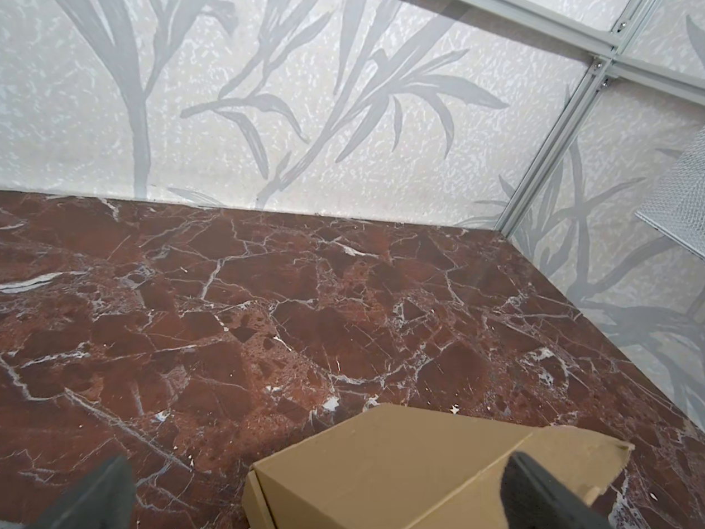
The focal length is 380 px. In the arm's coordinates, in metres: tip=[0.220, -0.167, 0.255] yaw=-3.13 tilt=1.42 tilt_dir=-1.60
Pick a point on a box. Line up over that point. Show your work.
Box: pixel (363, 514)
Where the gripper would land: below the picture
Gap right in the picture ≈ 0.057 m
Gap up in the picture ≈ 0.041 m
Picture right, in the arm's axes = (cos(yaw), sin(yaw)) = (cos(-3.13), sin(-3.13)) = (-1.000, -0.012)
Picture up, in the arm's axes = (-sin(yaw), cos(yaw)) = (0.012, -1.000)
Move = gap right · picture right + gap up · picture up = 0.057 · (-1.000, -0.012) + 0.041 · (0.012, -1.000) = (-0.057, -0.042) m
Target = tip + move = (0.220, -0.167) + (-0.057, -0.042) = (0.163, -0.209) m
Distance to move = √((-0.057)² + (-0.042)²) = 0.071 m
Lined up before the move (within 0.02 m)? 0.071 ≥ 0.02, so no
